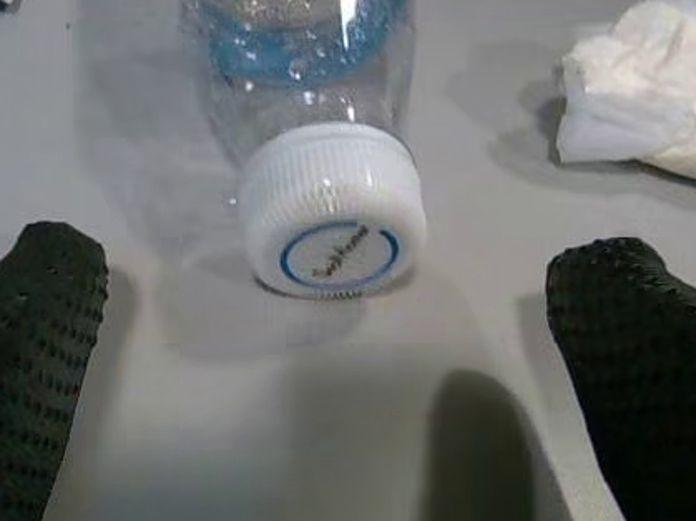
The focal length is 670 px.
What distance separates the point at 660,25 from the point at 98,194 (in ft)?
0.436

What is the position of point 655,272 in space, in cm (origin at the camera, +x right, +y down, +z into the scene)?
(3.8, 0.1, 8.6)

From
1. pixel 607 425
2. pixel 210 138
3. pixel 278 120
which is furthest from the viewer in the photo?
pixel 210 138

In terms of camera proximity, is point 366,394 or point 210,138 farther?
point 210,138

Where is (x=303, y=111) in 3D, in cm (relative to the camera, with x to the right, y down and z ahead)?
(-0.8, -2.6, 11.5)

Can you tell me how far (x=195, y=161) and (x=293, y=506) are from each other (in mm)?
77

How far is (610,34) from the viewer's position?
16.2cm

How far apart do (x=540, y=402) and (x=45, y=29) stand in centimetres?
14.8

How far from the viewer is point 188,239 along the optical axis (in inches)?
5.11

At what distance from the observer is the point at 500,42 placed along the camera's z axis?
0.193m

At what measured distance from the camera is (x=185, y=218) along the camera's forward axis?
133mm

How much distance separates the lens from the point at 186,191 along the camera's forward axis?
13.8 cm

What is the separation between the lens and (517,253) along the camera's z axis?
141mm

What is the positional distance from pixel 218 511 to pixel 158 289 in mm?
41

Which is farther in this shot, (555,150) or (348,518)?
(555,150)

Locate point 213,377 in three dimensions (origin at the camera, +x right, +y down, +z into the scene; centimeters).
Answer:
(-2.3, 1.9, 11.2)

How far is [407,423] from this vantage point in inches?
4.43

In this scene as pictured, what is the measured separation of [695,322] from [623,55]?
100 millimetres

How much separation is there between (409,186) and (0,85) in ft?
0.345

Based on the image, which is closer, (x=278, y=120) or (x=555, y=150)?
(x=278, y=120)

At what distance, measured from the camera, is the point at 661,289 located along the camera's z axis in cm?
8.1

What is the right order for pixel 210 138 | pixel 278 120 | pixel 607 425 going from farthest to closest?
pixel 210 138
pixel 278 120
pixel 607 425

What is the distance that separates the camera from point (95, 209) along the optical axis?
0.130 metres
